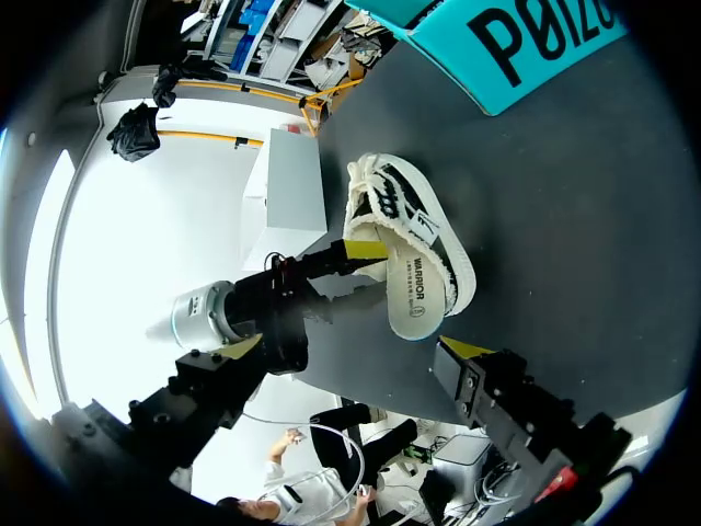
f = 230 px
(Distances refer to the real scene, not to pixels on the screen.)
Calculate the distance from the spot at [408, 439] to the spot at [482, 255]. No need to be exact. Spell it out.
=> One thousand one hundred fifty-two millimetres.
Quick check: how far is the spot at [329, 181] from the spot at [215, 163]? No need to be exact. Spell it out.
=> One thousand six hundred twenty-six millimetres.
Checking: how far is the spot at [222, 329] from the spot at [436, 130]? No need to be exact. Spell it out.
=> Three hundred seventy-seven millimetres.
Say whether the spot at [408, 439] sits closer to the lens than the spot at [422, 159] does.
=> Nope.
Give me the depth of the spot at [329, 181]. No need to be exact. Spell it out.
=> Five hundred fifteen millimetres.
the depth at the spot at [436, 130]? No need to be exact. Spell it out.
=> Two hundred seventy-two millimetres.
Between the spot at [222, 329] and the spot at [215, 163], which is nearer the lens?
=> The spot at [222, 329].
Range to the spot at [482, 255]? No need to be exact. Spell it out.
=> Two hundred twenty-nine millimetres.
